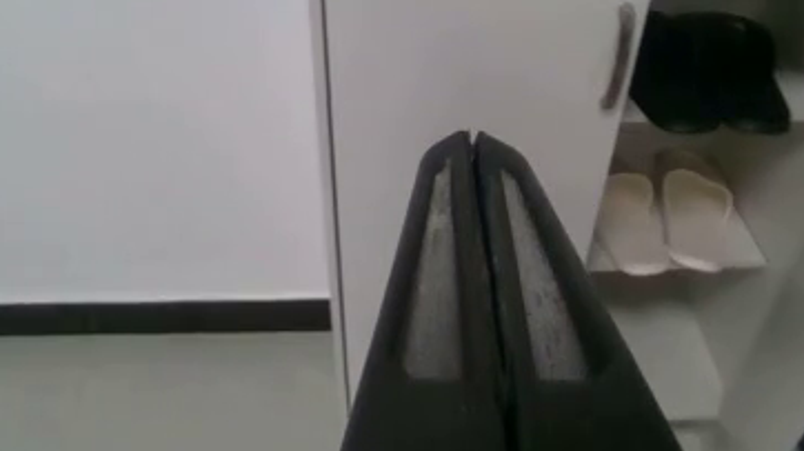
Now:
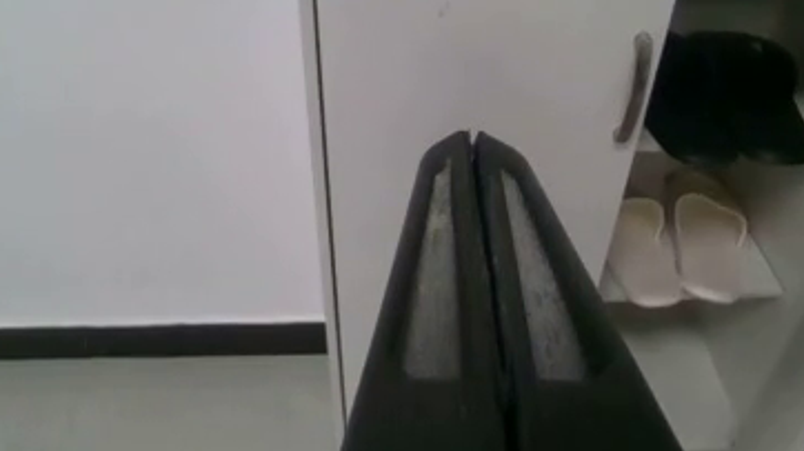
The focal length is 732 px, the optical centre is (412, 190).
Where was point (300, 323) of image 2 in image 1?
[305, 299]
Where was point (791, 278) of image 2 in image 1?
[773, 250]
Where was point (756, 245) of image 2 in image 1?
[740, 217]
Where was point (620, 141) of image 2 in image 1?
[606, 108]
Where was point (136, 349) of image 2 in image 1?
[145, 325]
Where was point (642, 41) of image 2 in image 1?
[626, 12]
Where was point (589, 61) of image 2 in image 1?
[576, 31]
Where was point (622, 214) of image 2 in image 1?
[610, 185]
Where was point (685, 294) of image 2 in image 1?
[672, 263]
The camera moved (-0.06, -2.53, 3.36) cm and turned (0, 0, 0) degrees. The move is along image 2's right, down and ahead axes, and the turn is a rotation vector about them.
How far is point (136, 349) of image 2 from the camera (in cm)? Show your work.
Same point in image 1: (145, 325)
Lens distortion: small
Corrected for the turn = (145, 325) rotated by (0, 0, 0) degrees = (145, 325)
Disparity in y = 325 - 349 = -24 px
Pixels from centre = 325 - 190 = 135 px
Depth = (focal length · move down - pixels from centre · move ahead) / disparity = (732 · (-2.53) - 135 · 3.36) / (-24) = (-1851.96 - 453.6) / (-24) = -2305.56 / (-24) = 96.1 cm
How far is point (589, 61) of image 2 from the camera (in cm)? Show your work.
Same point in image 1: (576, 31)
Lens distortion: small
Corrected for the turn = (576, 31) rotated by (0, 0, 0) degrees = (576, 31)
Disparity in y = 31 - 61 = -30 px
Pixels from centre = 31 - 190 = -159 px
Depth = (focal length · move down - pixels from centre · move ahead) / disparity = (732 · (-2.53) - (-159) · 3.36) / (-30) = (-1851.96 - (-534.24)) / (-30) = -1317.72 / (-30) = 43.9 cm
